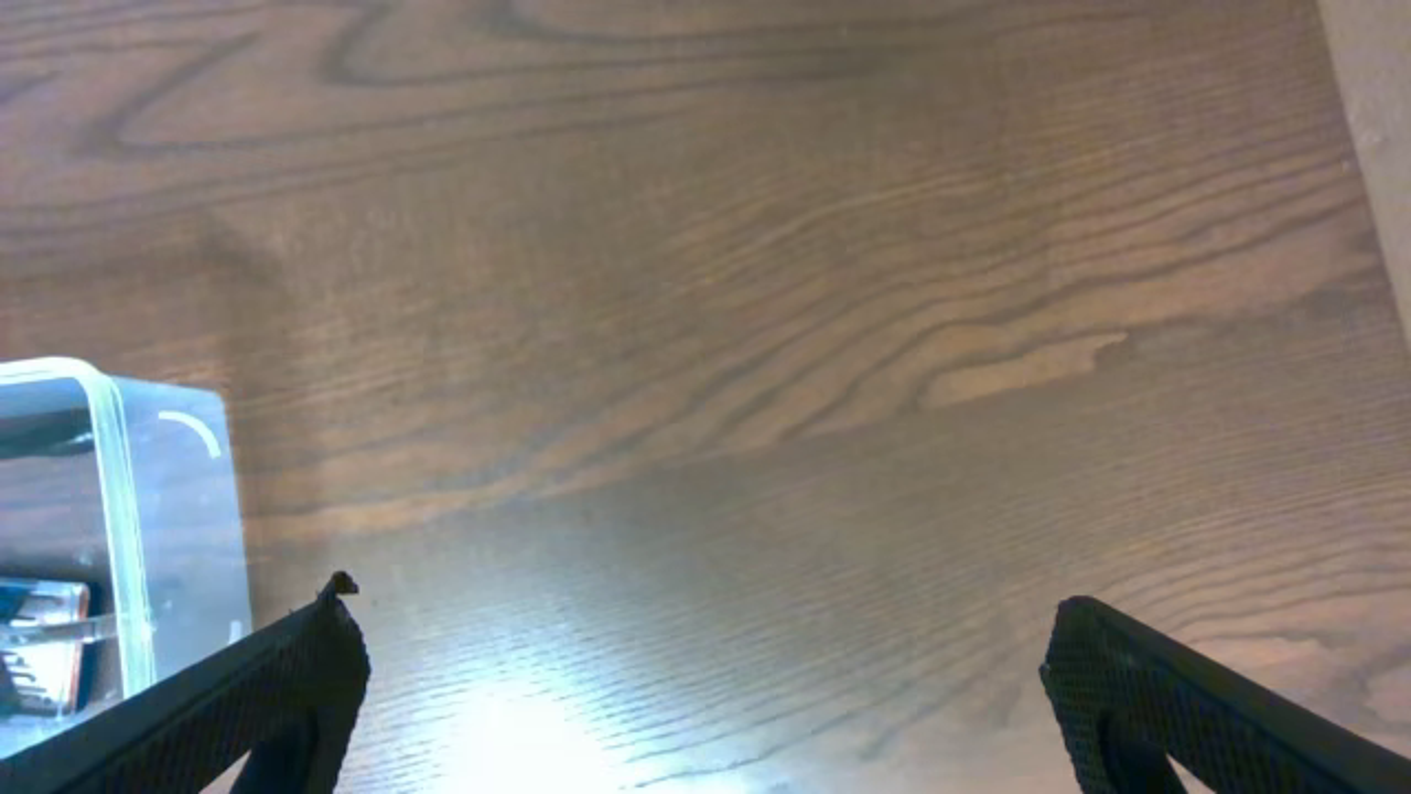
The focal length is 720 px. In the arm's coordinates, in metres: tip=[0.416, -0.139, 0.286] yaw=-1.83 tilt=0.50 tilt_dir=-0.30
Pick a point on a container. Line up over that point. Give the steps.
Container: at (120, 503)
Spot straight below the gripper: (688, 496)
Error right in the picture ≈ -0.234 m
Error up in the picture ≈ 0.001 m
Picture right, in the arm's axes = (cos(yaw), sin(yaw)) = (cos(-1.83), sin(-1.83)) = (-0.256, -0.967)
Picture up, in the arm's axes = (-sin(yaw), cos(yaw)) = (0.967, -0.256)
Move = error right × picture right + error up × picture up = -0.234 × (-0.256, -0.967) + 0.001 × (0.967, -0.256) = (0.061, 0.226) m
Target = tip + move = (0.416, -0.139) + (0.061, 0.226) = (0.477, 0.087) m
Distance to move = √(0.061² + 0.226²) = 0.234 m
Lined up before the move (within 0.02 m)? 0.234 ≥ 0.02, so no
